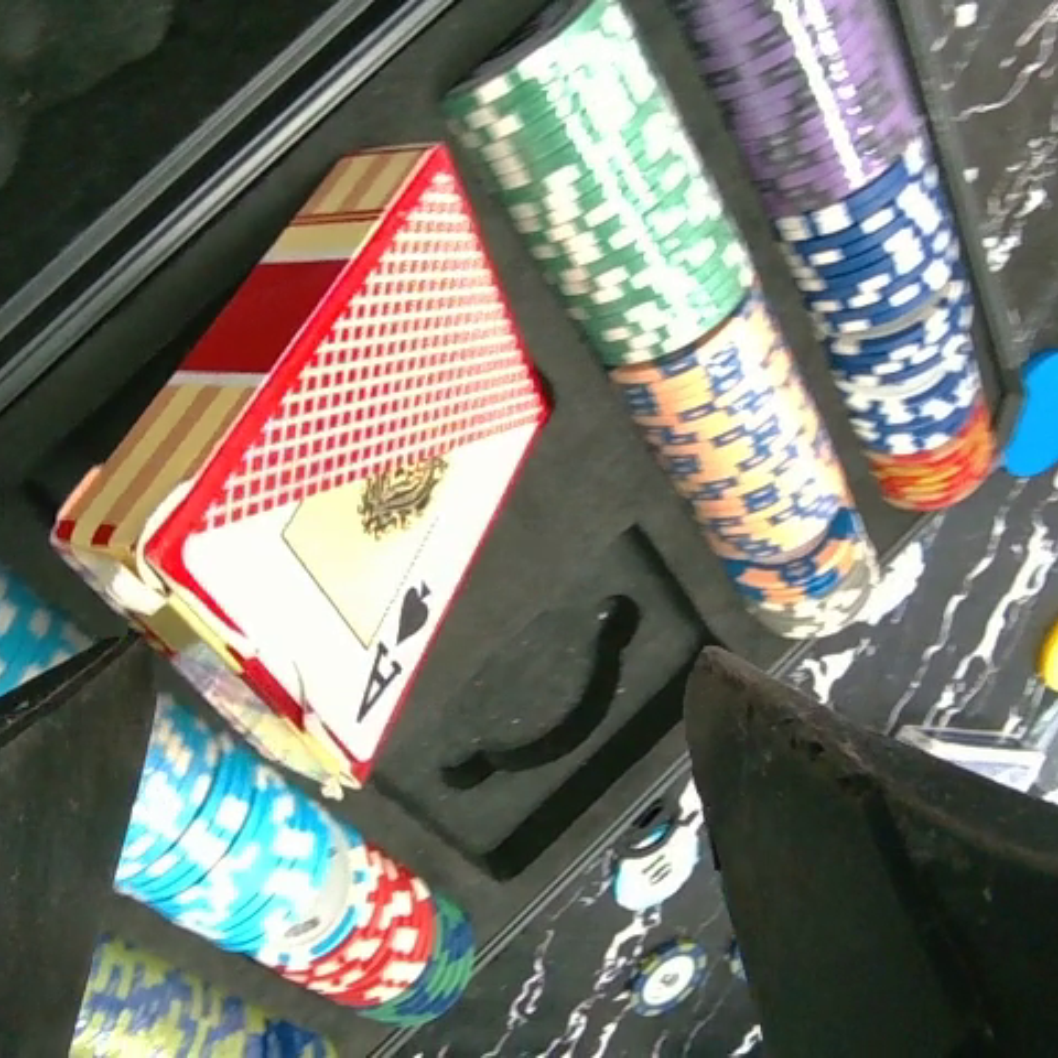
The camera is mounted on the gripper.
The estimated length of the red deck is 9.0 cm.
